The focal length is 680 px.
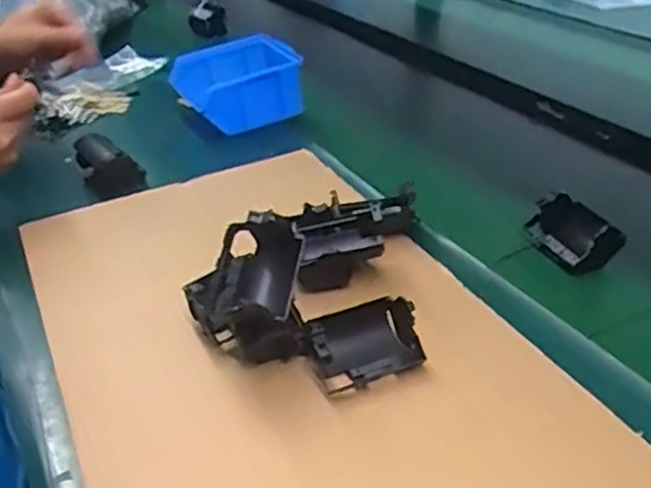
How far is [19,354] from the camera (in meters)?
0.491

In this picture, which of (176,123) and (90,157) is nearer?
(90,157)

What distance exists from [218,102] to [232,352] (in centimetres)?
36.5

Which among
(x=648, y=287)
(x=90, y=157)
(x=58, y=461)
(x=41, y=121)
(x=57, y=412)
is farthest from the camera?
(x=41, y=121)

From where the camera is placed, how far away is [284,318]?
0.420 m

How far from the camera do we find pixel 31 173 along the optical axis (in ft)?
2.451

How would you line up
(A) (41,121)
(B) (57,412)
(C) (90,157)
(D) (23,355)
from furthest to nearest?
(A) (41,121)
(C) (90,157)
(D) (23,355)
(B) (57,412)

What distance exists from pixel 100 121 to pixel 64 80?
11.8cm

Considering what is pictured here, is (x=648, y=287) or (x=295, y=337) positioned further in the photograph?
(x=648, y=287)

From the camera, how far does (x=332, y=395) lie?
42.8cm

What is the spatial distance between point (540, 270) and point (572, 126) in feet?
0.917

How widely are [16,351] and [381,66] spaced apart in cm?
121.4

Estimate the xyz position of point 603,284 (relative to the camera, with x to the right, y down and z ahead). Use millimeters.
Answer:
(229, 34, 565)

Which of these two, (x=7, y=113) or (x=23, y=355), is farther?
(x=7, y=113)

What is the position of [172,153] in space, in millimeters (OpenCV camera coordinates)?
(-206, -122, 914)

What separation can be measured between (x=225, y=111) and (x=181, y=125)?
0.159 meters

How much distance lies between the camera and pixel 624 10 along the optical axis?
124.6 centimetres

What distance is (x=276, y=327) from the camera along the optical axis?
0.426m

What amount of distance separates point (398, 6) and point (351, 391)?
1310 mm

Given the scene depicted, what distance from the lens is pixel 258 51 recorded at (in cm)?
86.1

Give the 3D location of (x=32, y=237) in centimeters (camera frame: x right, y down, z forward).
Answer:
(-27.3, -0.6, 62.3)

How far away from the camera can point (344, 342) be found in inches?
17.99

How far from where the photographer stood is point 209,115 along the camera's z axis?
0.767 metres
